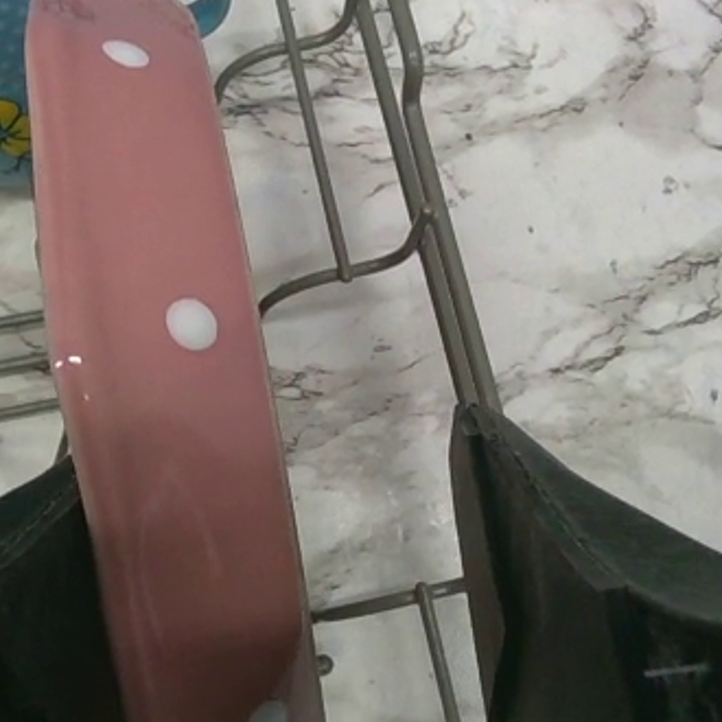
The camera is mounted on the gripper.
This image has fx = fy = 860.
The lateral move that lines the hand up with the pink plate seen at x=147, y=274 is 1.9 cm to the left.
